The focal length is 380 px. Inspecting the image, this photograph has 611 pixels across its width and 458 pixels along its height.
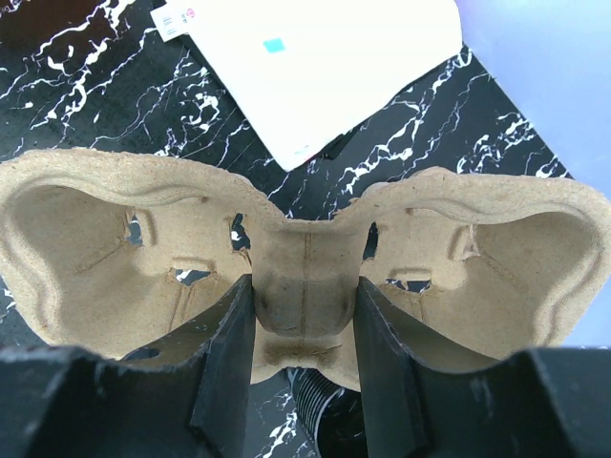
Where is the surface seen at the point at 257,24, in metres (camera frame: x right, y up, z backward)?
(-0.056, 0.226, -0.402)

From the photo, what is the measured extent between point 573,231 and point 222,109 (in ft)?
1.236

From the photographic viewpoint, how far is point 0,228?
117 mm

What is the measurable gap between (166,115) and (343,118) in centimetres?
19.4

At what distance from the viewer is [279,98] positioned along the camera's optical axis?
41.5 centimetres

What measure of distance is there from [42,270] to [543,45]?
0.554 meters

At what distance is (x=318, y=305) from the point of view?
130mm

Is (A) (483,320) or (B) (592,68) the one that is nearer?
(A) (483,320)

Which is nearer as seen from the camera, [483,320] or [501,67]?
[483,320]

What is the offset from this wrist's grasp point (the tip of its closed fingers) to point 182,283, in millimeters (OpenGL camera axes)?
(-58, -5, -28)

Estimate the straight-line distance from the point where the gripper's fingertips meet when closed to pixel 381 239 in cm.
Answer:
4.2

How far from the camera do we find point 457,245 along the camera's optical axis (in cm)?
16.6

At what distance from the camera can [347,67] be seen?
0.420 meters

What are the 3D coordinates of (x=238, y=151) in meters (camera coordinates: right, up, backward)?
(-0.081, 0.094, -0.427)

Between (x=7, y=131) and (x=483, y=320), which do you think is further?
(x=7, y=131)

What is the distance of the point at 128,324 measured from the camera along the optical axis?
0.161 meters

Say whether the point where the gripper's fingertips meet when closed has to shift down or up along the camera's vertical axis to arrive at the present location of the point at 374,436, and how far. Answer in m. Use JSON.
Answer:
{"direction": "down", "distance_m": 0.031}

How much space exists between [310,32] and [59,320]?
0.384m

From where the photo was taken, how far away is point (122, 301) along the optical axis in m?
0.163

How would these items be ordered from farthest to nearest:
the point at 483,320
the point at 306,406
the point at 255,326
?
the point at 306,406, the point at 483,320, the point at 255,326

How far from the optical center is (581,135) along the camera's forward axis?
518 mm

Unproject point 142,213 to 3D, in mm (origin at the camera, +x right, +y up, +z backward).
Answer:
(-70, 8, -158)

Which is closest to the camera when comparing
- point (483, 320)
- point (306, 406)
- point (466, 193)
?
point (466, 193)

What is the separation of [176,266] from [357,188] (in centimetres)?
33.3

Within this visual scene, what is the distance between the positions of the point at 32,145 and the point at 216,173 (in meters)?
0.363

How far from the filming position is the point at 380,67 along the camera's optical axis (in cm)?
42.5

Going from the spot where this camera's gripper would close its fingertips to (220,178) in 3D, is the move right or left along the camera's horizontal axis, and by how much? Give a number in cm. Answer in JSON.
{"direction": "left", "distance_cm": 2.4}
